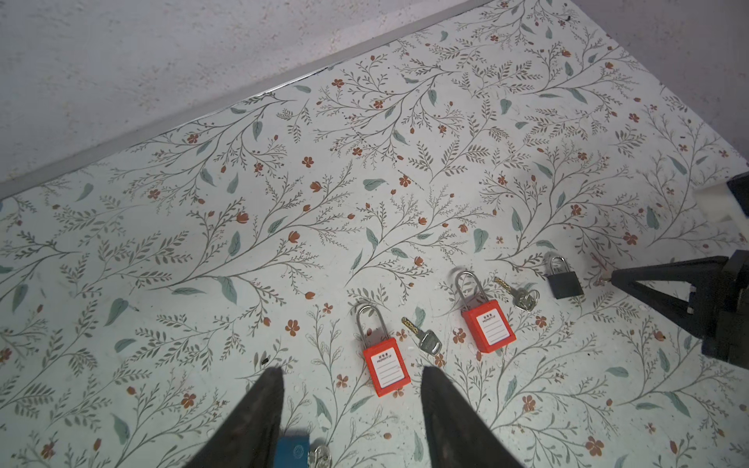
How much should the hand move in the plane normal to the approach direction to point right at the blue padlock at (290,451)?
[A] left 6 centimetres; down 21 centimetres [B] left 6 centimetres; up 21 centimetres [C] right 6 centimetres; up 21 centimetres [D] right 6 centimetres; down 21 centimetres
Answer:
A
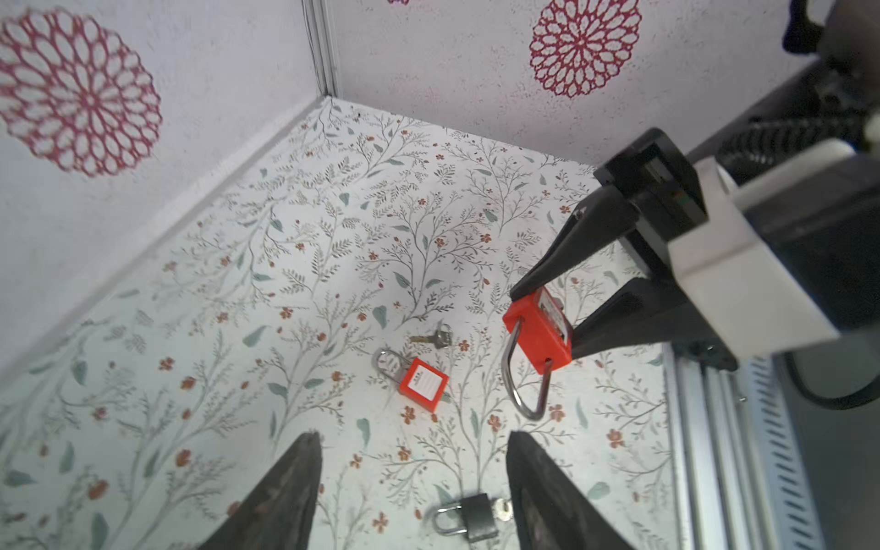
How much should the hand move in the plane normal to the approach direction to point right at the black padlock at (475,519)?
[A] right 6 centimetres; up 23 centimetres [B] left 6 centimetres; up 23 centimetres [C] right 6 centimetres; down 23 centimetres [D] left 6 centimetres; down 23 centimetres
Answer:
C
